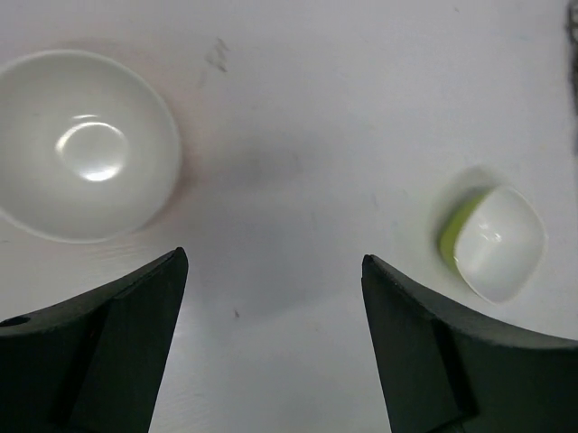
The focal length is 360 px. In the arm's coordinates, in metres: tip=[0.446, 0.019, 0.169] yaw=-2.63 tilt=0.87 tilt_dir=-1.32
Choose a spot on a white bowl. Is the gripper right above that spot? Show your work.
White bowl: pixel (91, 143)
Going straight down, the gripper lands at: (227, 230)
Gap right in the picture ≈ -0.102 m
Gap up in the picture ≈ 0.065 m
Picture right, in the arm's axes = (cos(yaw), sin(yaw)) = (cos(-2.63), sin(-2.63)) = (-0.872, -0.490)
Picture up, in the arm's axes = (-sin(yaw), cos(yaw)) = (0.490, -0.872)
Move = gap right * picture right + gap up * picture up = -0.102 * (-0.872, -0.490) + 0.065 * (0.490, -0.872) = (0.121, -0.007) m
New position = tip + move = (0.446, 0.019) + (0.121, -0.007) = (0.567, 0.012) m
Distance to move = sqrt(0.121^2 + (-0.007)^2) = 0.121 m
Lined up (within 0.02 m)? 0.121 >= 0.02, so no
